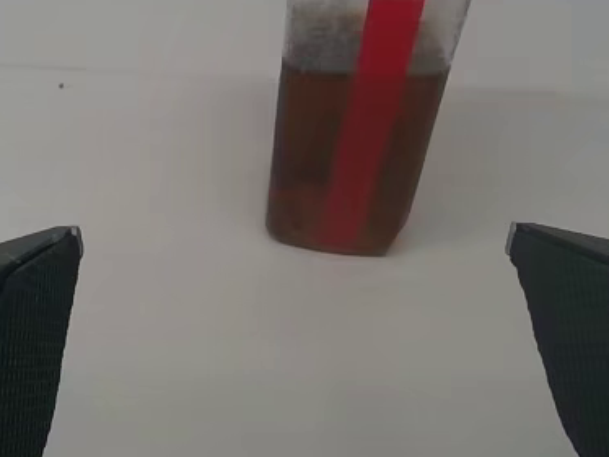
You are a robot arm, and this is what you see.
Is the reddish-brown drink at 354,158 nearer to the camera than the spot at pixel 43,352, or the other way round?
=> spot at pixel 43,352
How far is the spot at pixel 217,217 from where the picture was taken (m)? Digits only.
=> 0.212
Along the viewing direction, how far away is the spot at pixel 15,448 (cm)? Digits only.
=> 7.2
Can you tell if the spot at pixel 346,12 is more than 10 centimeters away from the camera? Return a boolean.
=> True
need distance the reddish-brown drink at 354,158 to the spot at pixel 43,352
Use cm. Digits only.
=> 11.2
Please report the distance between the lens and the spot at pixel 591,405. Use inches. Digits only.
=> 3.3
